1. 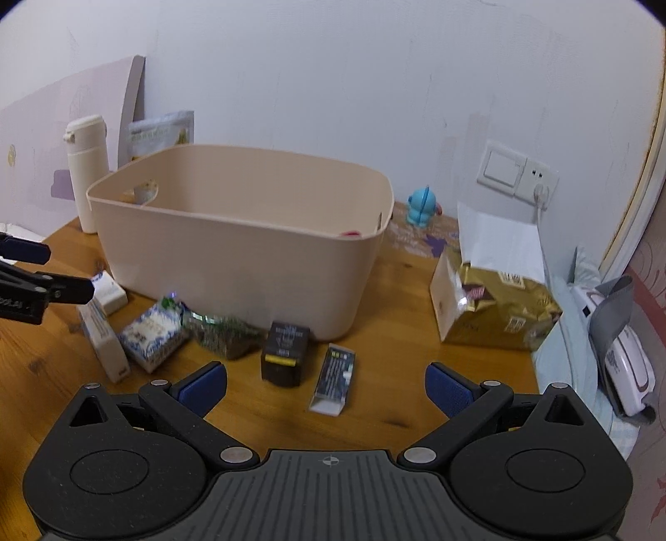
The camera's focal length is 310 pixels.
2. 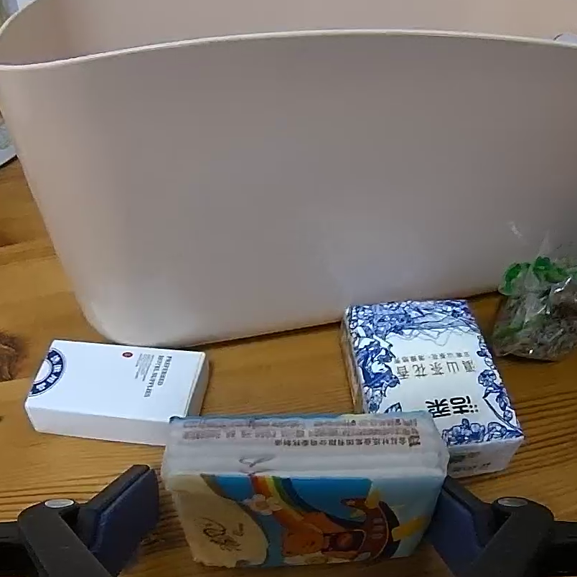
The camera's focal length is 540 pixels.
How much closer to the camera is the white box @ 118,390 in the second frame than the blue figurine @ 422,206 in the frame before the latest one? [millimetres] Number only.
318
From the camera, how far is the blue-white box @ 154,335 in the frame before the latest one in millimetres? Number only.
234
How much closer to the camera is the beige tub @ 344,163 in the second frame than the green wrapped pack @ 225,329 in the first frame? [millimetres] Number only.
87
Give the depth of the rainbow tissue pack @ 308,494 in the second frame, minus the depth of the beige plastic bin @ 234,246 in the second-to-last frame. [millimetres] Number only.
-100
